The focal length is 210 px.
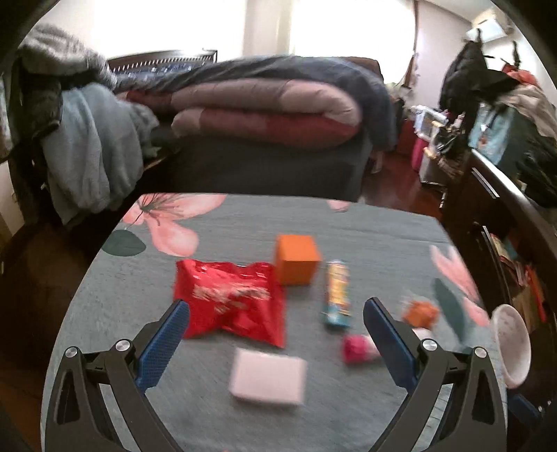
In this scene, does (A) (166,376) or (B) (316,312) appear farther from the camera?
(B) (316,312)

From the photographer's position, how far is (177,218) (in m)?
0.27

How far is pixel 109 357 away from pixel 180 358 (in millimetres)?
110

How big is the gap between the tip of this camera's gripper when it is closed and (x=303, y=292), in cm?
7.9

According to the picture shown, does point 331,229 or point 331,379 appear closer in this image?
point 331,379

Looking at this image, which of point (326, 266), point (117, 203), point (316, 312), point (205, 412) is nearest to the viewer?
point (205, 412)

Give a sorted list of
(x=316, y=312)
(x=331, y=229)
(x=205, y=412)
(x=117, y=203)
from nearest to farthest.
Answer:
1. (x=205, y=412)
2. (x=316, y=312)
3. (x=331, y=229)
4. (x=117, y=203)

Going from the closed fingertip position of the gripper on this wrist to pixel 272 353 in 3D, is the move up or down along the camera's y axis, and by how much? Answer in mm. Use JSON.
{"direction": "down", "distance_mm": 59}

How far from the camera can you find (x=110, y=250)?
0.22 metres

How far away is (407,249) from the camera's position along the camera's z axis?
259mm

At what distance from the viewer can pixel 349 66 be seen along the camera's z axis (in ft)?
1.13

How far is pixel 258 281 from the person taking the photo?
0.18 meters

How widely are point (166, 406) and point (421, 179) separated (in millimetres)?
2308

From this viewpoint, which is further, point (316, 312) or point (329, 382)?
point (316, 312)

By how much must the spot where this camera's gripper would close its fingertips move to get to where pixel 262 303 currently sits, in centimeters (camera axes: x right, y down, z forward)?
(-1.0, 1.7, 3.6)

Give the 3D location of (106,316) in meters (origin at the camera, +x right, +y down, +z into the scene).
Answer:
(-0.171, 0.078, 0.154)

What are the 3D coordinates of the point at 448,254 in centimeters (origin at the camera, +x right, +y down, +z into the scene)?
(28.0, 2.5, 26.0)

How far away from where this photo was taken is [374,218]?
0.30 metres

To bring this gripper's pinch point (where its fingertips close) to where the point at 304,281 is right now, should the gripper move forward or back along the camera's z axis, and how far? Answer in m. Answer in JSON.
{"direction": "forward", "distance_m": 0.075}

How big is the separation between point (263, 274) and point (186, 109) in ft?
2.03

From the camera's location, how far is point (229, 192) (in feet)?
2.01

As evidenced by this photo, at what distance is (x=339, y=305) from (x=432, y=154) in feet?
6.75

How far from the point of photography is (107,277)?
18.8 cm

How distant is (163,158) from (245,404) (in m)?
0.70

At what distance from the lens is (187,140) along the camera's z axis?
578mm

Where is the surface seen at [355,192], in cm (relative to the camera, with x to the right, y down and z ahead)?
(20.1, -11.7, 49.9)

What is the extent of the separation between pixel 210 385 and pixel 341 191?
465 millimetres
